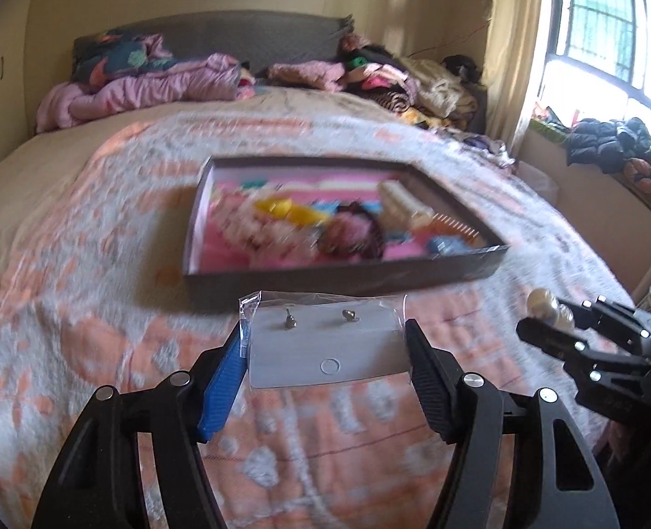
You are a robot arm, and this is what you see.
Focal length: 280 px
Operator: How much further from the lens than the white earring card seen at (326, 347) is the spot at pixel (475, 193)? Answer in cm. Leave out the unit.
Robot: 33.8
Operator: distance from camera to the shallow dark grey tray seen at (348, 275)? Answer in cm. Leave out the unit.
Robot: 19.5
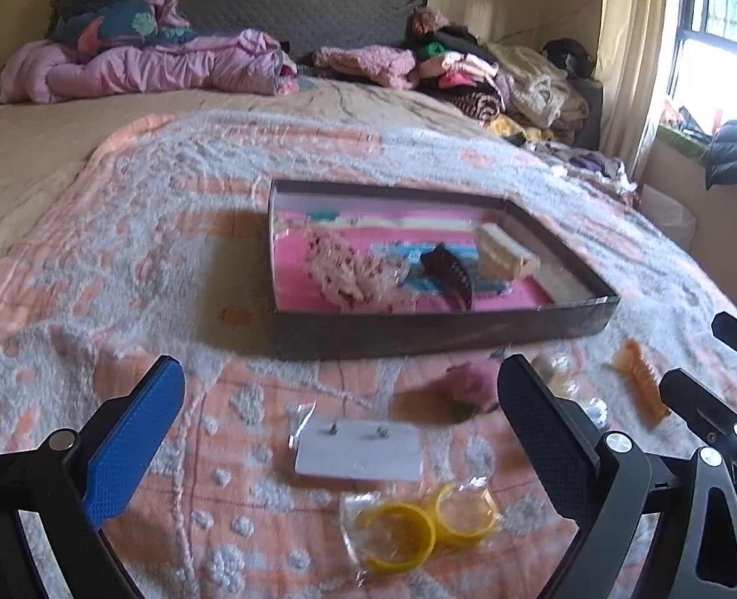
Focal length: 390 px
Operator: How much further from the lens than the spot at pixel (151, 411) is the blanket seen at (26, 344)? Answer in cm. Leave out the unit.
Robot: 9.9
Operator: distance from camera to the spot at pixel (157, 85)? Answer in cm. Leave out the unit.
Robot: 100.9
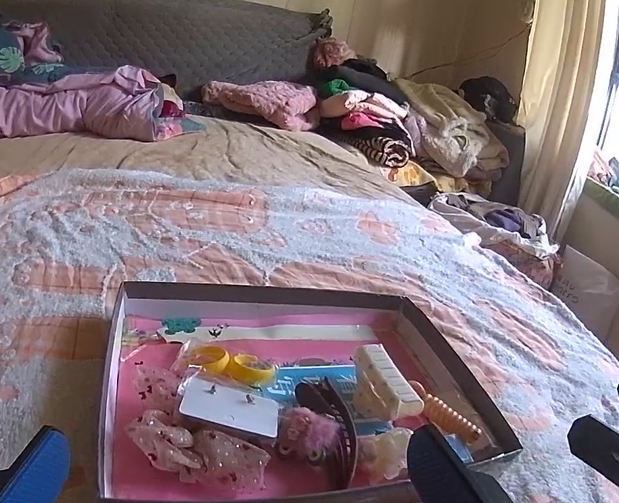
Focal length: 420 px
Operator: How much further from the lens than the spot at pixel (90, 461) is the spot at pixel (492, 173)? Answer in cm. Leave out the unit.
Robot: 162.1
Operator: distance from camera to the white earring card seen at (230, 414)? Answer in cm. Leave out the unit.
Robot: 24.5
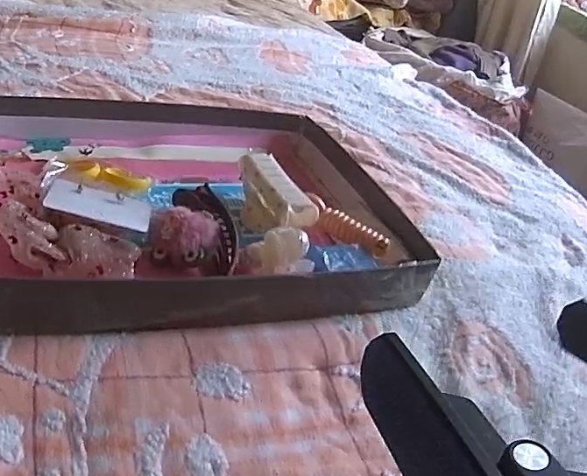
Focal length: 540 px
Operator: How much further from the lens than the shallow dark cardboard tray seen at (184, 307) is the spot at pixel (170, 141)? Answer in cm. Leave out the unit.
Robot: 17.7
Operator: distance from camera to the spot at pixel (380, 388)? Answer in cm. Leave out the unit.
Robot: 11.2
